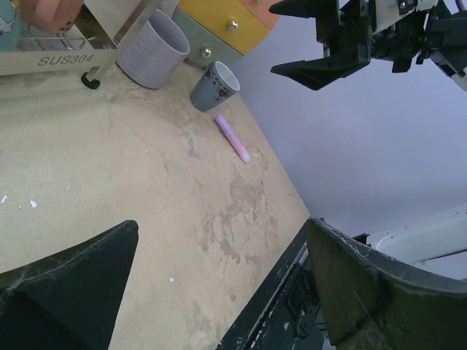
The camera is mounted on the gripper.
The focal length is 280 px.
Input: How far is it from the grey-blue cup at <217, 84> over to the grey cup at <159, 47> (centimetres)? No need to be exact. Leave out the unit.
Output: 13
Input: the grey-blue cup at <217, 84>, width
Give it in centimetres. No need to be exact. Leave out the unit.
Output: 6
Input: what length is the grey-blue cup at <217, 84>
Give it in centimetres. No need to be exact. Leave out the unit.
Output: 10
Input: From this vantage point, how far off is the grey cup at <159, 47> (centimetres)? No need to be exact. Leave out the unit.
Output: 42
